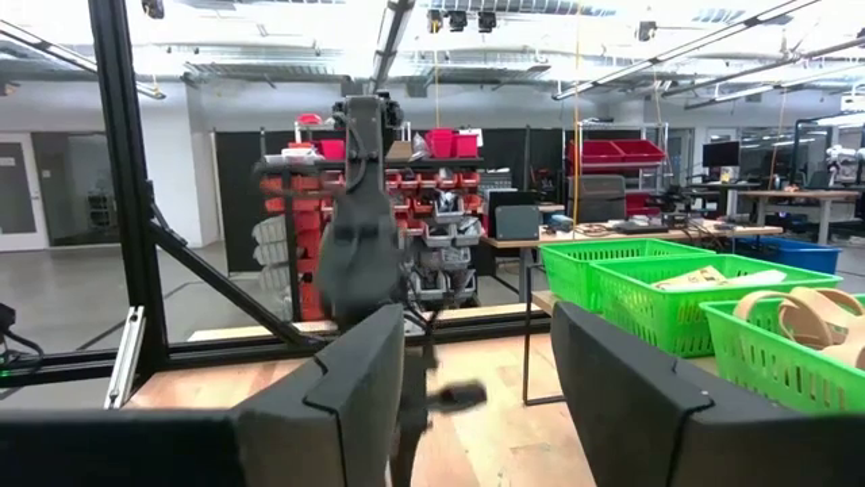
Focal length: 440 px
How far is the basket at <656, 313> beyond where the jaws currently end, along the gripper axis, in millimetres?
191
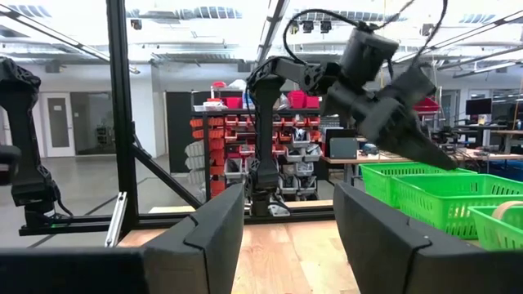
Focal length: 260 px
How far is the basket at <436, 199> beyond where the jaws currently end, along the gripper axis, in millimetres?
170
